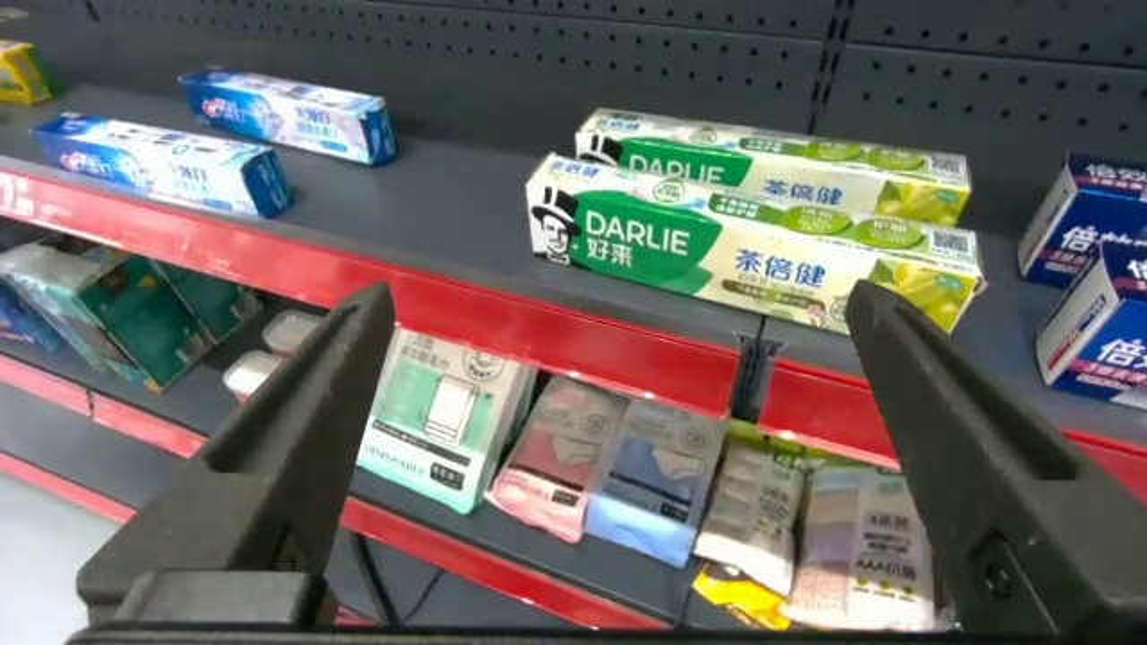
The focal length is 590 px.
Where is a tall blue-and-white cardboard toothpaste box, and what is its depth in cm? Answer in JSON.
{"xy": [1094, 334], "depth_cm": 23.8}
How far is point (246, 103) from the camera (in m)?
0.45
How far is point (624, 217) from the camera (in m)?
0.30
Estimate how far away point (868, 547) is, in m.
0.56
